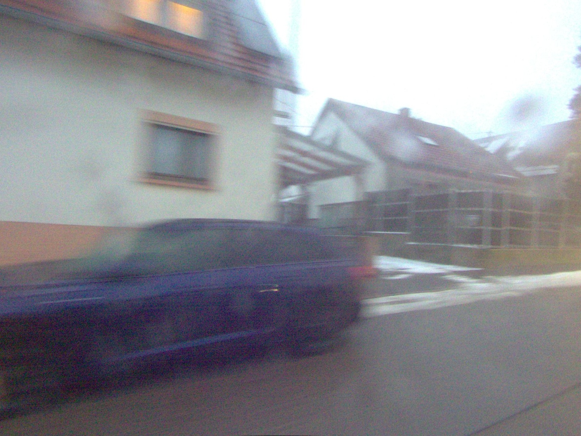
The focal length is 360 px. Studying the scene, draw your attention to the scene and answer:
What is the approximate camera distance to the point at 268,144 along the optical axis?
8488mm

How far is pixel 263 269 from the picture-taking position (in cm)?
361

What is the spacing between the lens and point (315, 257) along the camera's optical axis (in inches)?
154

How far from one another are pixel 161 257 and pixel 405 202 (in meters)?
12.5

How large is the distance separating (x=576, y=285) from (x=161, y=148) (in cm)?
1029

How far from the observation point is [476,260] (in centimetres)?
1165

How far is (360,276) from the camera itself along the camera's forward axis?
4.44 meters

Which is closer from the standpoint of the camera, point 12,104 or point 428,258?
point 12,104

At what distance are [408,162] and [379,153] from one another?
6.35 ft

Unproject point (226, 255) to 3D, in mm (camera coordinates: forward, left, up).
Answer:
(3454, 631, -348)

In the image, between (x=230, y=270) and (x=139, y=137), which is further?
(x=139, y=137)

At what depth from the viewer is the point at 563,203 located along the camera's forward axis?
46.3 ft

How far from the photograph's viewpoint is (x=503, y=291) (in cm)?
796

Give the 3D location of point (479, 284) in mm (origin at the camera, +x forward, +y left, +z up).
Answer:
(8476, -4404, -1497)

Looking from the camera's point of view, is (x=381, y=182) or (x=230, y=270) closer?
(x=230, y=270)

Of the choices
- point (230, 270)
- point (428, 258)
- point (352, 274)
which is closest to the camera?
point (230, 270)

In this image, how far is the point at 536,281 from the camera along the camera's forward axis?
926cm

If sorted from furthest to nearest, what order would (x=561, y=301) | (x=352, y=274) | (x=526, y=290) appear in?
1. (x=526, y=290)
2. (x=561, y=301)
3. (x=352, y=274)

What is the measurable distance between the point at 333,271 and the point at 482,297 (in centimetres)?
481

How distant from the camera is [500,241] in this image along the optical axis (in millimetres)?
12173

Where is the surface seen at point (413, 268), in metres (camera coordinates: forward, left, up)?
(10.33, -3.49, -1.38)

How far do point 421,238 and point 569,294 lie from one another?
19.1 ft

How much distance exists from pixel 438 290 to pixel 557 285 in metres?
3.50
